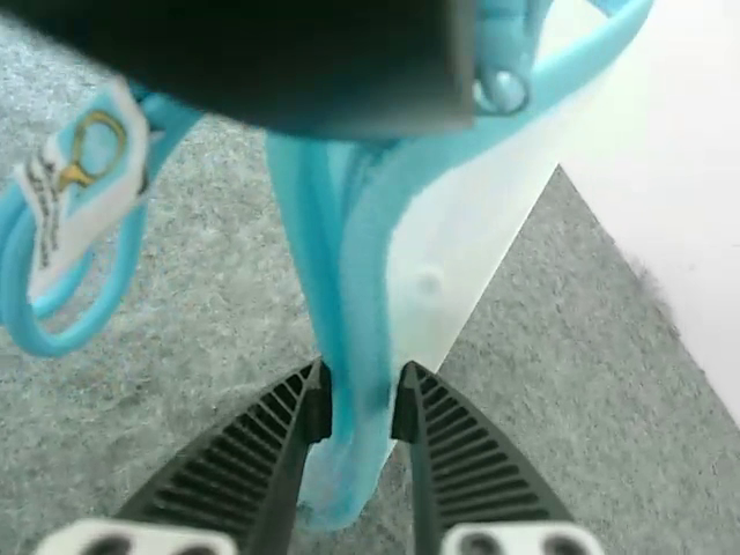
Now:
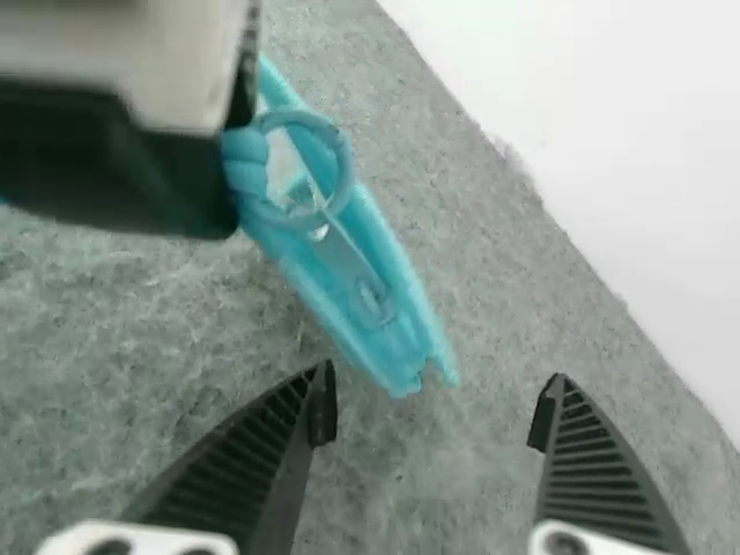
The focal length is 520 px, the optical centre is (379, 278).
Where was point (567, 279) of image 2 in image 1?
[699, 429]
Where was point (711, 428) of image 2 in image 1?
out of view
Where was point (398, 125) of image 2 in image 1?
[528, 241]
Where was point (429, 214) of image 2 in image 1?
[552, 344]
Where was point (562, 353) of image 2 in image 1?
[686, 521]
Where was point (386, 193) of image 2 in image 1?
[509, 318]
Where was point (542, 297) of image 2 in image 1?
[670, 451]
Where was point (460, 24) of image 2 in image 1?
[607, 138]
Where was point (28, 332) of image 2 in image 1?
[158, 456]
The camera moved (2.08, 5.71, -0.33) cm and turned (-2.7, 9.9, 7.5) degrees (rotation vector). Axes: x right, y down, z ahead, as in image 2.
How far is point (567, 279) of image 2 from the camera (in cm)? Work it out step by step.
In image 1: (699, 429)
Lens distortion: small
Without the rotation = (699, 429) rotated by (2.7, -9.9, -7.5) degrees = (597, 358)
Parallax in y = 358 - 279 = 79 px
Pixels from centre = 358 - 278 = 80 px
Depth = (focal length · move down - pixels from centre · move ahead) / parallax = (520 · 5.71 - 80 · (-0.33)) / 79 = (2969.2 - (-26.4)) / 79 = 2995.6 / 79 = 37.9 cm
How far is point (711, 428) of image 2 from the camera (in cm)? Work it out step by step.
In image 1: out of view, so can't triangulate
Estimated depth ≈ 37.6 cm
